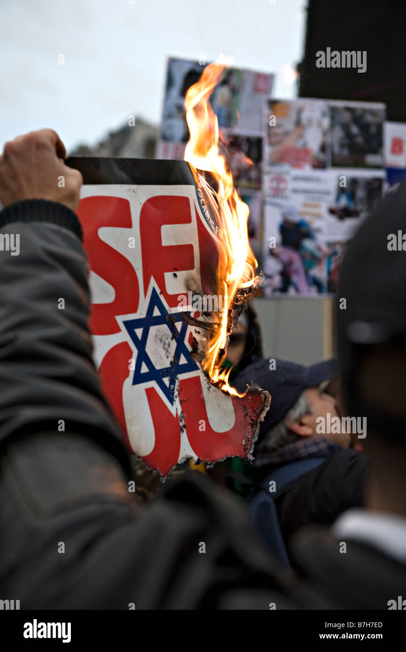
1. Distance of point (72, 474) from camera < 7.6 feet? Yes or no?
Yes
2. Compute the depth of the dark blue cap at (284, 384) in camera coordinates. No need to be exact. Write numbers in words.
Eight feet
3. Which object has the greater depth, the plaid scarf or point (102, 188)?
The plaid scarf
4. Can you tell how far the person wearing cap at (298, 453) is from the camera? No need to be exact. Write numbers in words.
Seven feet
